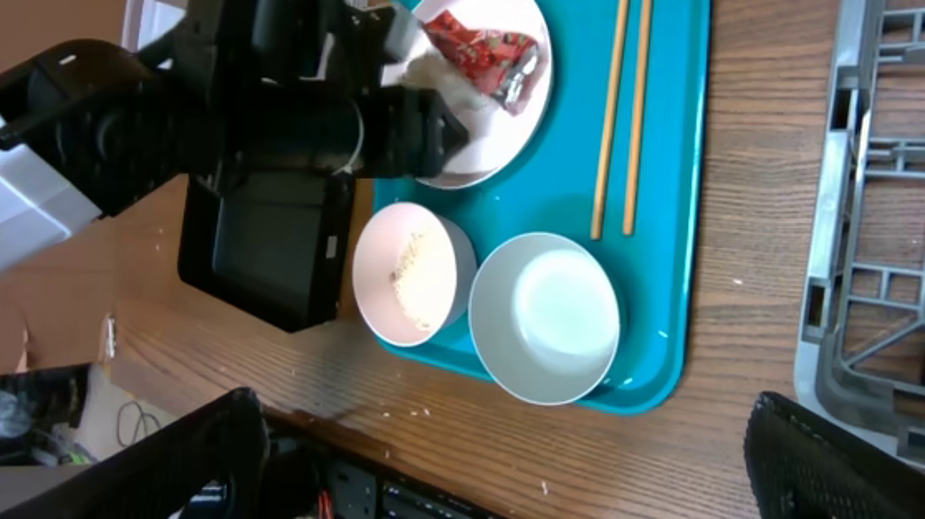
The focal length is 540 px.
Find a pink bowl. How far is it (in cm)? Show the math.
Location: (402, 219)
Edges: (393, 344), (429, 210)
Span in pixels = √((429 - 393)² + (344 - 210)²) = 139 px
Physical span ≈ 12.0 cm
Distance = focal length · physical span / span in pixels = 540 · 12.0 / 139 = 46.6 cm
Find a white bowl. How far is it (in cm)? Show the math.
Location: (546, 323)
Edges: (545, 233), (545, 404)
Span in pixels = 404 - 233 = 171 px
Physical span ≈ 12.0 cm
Distance = focal length · physical span / span in pixels = 540 · 12.0 / 171 = 37.9 cm
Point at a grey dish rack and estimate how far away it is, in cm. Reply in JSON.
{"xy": [917, 326], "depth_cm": 28.6}
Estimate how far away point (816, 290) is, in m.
0.248
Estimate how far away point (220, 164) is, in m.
0.289
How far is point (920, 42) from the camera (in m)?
0.282
